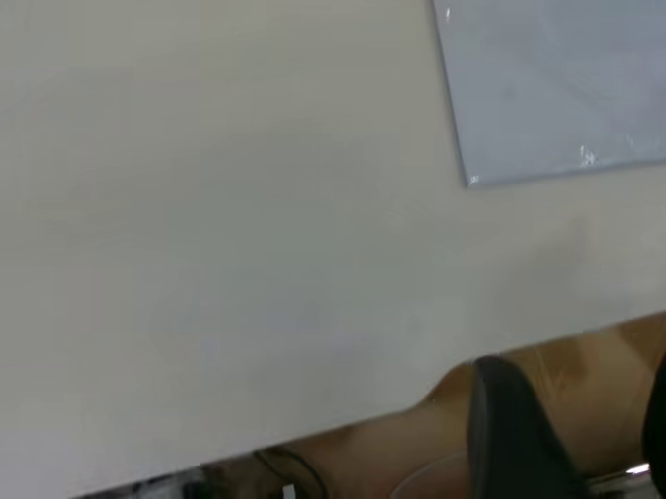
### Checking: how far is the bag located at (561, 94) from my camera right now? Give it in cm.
Approx. 57.8 cm

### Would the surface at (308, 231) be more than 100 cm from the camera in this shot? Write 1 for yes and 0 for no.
0

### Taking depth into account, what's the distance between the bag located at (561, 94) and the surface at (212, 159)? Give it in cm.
Approx. 31.7 cm

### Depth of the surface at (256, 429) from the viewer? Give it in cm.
Approx. 50.6 cm

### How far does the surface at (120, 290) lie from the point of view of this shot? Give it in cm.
Approx. 53.4 cm

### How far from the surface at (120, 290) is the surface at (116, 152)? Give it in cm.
Approx. 12.5 cm

